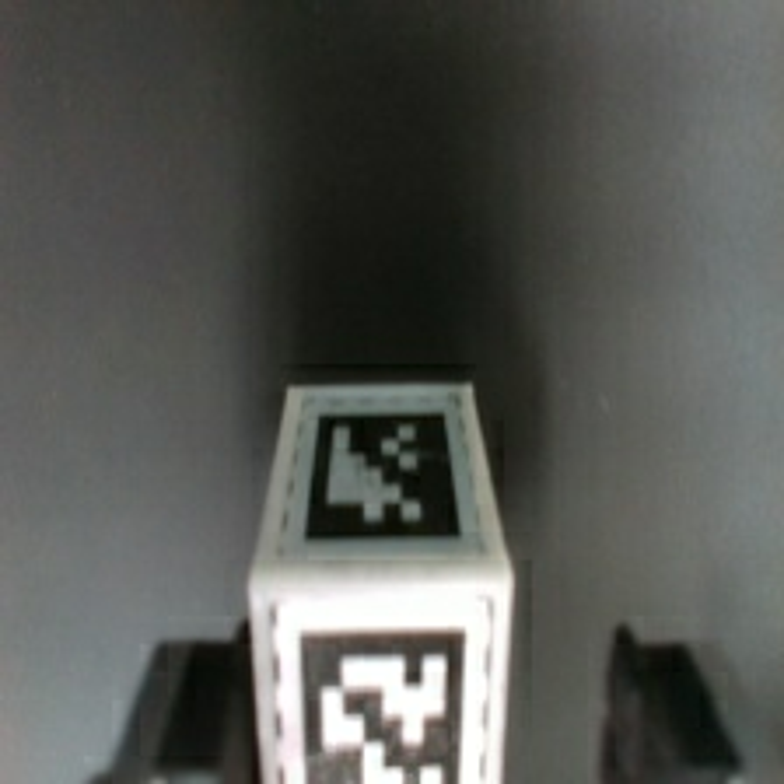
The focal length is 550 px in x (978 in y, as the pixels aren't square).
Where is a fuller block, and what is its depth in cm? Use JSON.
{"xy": [383, 575], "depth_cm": 6.6}
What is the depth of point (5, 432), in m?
0.091
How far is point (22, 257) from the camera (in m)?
0.085
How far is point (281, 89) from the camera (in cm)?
8.0
